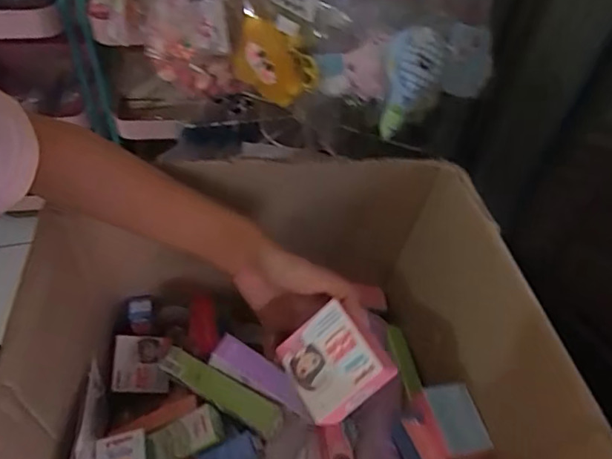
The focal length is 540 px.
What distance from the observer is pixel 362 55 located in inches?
19.14

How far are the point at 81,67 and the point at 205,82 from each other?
0.773 m

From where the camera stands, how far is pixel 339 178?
480 millimetres

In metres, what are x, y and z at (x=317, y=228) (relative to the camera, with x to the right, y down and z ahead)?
(0.011, -0.001, 0.528)

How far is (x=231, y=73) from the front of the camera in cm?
53.7

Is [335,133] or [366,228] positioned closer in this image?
[366,228]

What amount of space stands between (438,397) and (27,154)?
402 mm

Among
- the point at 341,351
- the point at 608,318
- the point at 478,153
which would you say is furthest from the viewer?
the point at 478,153

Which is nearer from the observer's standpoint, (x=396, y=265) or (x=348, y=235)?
(x=348, y=235)

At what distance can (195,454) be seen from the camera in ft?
1.613

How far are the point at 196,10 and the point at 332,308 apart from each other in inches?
11.68

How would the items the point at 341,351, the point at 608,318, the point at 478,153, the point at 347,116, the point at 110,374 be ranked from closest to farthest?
the point at 341,351 → the point at 608,318 → the point at 110,374 → the point at 347,116 → the point at 478,153

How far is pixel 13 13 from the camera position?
96.9 cm

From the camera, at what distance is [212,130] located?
2.583ft

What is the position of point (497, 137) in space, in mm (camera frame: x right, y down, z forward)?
(338, -163, 950)

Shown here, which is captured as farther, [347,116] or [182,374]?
[347,116]

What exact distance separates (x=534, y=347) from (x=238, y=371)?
0.844 feet

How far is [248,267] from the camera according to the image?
0.402 m

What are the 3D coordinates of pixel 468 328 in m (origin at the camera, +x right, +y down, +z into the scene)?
(0.149, 0.090, 0.503)

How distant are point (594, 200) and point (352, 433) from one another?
0.298 metres

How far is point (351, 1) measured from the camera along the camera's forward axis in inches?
18.42

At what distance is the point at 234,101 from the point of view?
0.828 metres

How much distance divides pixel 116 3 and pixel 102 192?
242mm
